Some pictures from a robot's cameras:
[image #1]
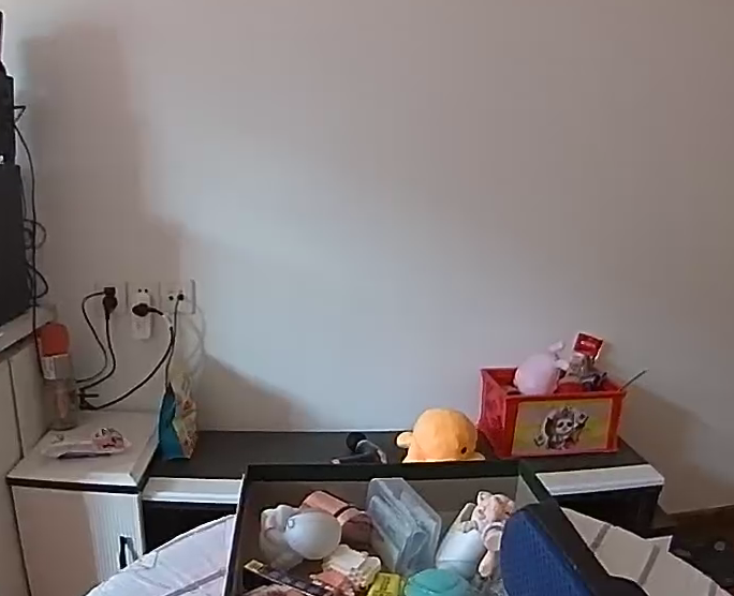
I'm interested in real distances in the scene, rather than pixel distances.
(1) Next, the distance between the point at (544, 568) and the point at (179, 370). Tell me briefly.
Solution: Roughly 1.49 metres.
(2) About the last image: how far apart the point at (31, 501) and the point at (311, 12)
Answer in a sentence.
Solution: It comes to 1.31 metres.
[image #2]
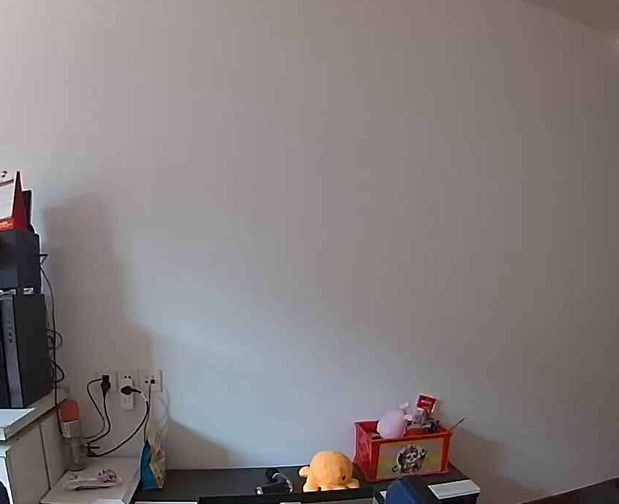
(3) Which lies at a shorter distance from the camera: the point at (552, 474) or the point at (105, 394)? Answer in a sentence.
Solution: That's the point at (105, 394).
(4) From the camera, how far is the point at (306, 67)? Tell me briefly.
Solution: 1.78 metres, roughly.
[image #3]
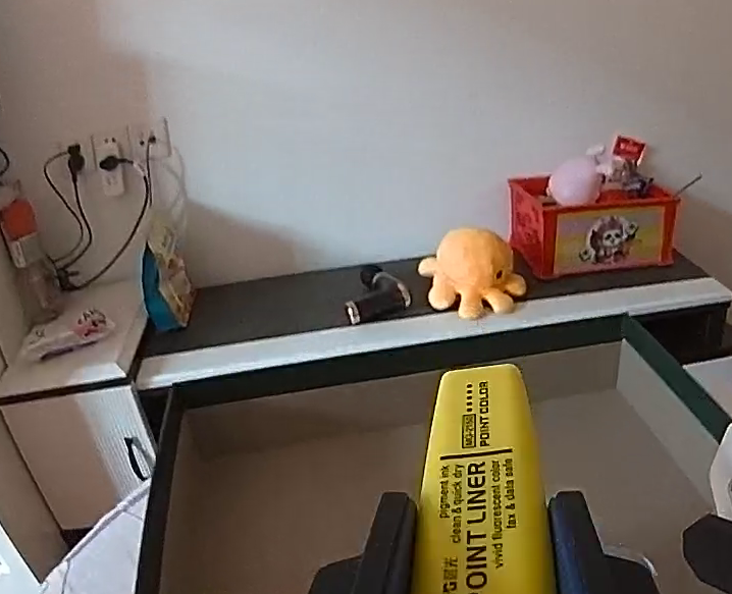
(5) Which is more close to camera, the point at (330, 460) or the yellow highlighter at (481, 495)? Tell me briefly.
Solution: the yellow highlighter at (481, 495)
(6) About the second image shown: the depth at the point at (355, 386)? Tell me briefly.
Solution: About 1.65 metres.
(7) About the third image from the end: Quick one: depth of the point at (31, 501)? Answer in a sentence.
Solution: I'd say 1.21 metres.
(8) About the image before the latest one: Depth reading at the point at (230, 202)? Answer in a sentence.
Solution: Its depth is about 1.65 metres.
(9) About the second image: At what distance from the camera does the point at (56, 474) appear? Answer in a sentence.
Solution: I'd estimate 1.21 metres.
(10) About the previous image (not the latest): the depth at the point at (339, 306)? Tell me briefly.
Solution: Approximately 1.68 metres.
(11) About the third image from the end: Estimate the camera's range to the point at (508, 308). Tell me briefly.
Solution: About 1.66 metres.
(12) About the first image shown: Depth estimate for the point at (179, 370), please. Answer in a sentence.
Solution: I'd estimate 1.51 metres.
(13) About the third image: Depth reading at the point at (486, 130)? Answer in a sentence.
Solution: It's about 1.31 metres away.
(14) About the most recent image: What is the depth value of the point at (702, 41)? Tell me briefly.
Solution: About 1.26 metres.
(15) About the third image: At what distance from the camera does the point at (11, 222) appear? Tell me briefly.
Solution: 1.14 metres or so.
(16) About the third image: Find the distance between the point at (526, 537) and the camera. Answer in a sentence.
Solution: The camera is 0.09 metres from the point at (526, 537).
